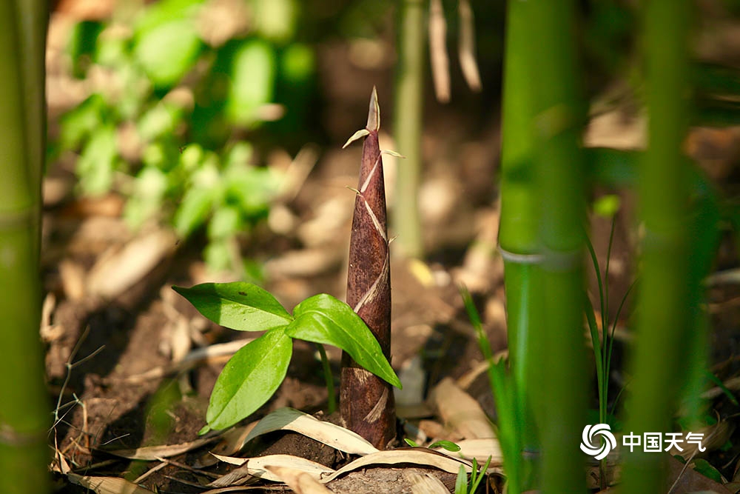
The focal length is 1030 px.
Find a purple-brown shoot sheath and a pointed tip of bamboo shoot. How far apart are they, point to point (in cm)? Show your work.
Purple-brown shoot sheath: at (369, 295), depth: about 52.7 cm
Pointed tip of bamboo shoot: at (374, 112), depth: about 50.5 cm
Gap in the image plane: about 9.0 cm
Depth gap = 52.7 - 50.5 = 2.2 cm
Total distance = sqrt(gap in the image plane^2 + depth gap^2) = sqrt(9.0^2 + 2.2^2) = 9.3 cm
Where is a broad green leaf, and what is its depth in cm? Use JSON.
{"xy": [237, 305], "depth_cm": 51.9}
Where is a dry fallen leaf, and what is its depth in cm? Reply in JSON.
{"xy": [312, 430], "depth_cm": 54.8}
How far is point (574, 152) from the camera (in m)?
0.407
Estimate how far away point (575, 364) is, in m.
0.422
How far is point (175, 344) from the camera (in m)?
0.693
